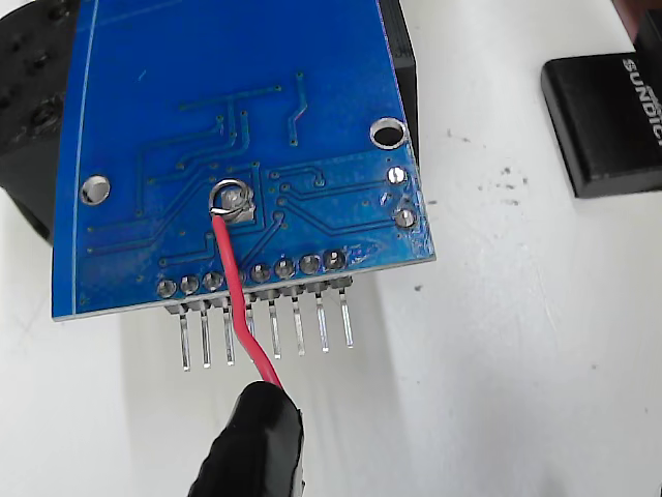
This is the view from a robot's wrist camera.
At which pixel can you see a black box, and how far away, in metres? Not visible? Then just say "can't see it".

(605, 118), 0.228 m

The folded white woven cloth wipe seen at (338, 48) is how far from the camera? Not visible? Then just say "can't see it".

can't see it

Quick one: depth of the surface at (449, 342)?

Depth: 0.214 m.

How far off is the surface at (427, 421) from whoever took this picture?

The camera is 0.204 m from the surface at (427, 421).

